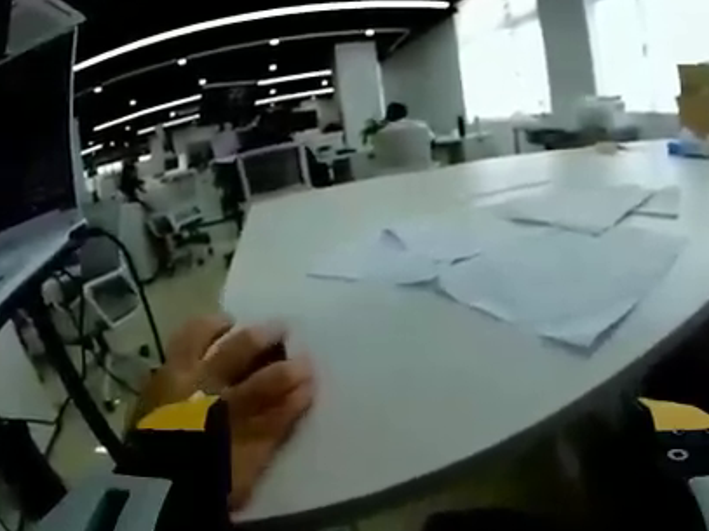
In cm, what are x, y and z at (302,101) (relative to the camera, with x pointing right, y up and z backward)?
(-99.1, 278.1, -588.5)

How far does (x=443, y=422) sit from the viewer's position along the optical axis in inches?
8.08

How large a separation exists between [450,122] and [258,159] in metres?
3.871

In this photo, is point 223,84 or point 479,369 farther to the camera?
point 223,84

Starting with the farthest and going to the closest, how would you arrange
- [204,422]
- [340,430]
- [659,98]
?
[659,98], [340,430], [204,422]

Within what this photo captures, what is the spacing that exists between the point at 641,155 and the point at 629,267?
3.643 ft

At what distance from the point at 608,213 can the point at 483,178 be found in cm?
49.8

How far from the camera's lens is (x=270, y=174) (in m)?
2.319

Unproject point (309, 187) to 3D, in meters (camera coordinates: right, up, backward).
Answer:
(-0.304, 0.504, -2.359)

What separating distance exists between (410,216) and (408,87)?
6.297m

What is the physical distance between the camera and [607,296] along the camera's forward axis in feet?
0.919

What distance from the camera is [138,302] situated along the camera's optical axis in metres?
1.649

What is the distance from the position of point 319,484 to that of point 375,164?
3.066 meters

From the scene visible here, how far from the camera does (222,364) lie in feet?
0.749

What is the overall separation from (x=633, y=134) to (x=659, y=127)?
0.239 metres

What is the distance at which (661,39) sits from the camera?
159.8 cm

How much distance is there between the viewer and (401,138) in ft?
9.604

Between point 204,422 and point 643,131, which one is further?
point 643,131

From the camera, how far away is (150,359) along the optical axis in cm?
181.2

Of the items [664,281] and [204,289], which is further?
[204,289]

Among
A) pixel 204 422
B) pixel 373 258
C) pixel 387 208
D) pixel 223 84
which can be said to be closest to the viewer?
pixel 204 422

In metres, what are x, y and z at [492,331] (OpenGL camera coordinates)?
(0.110, -0.056, -0.281)

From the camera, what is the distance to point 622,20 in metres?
1.857
